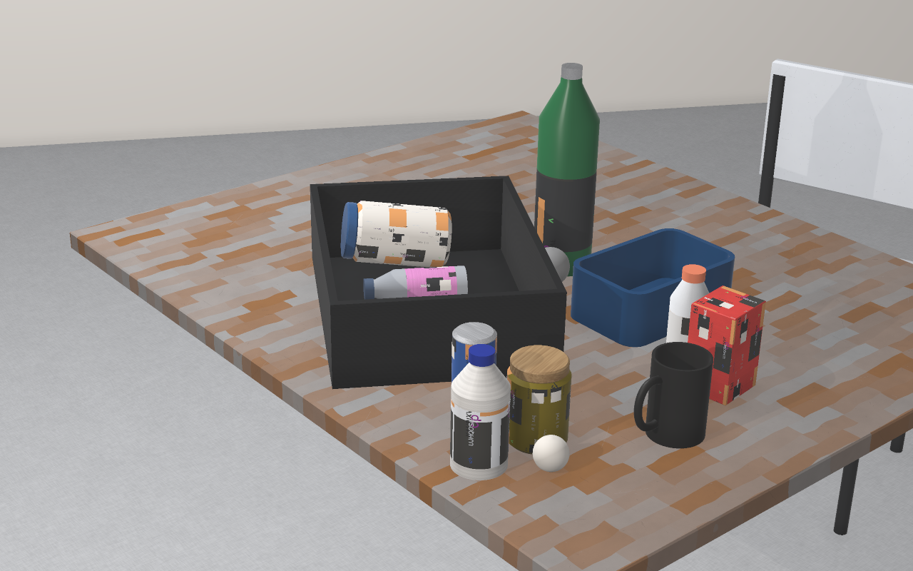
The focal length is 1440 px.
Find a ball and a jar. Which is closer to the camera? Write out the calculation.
Ball: pixel (551, 453), depth ~ 164.8 cm
Jar: pixel (396, 234), depth ~ 200.5 cm
Comparison: 164.8 < 200.5
Closer to the camera: ball
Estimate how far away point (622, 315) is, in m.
1.937
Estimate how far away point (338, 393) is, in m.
1.826
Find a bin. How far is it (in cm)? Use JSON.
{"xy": [638, 274], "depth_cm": 210.1}
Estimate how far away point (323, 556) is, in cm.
290.5
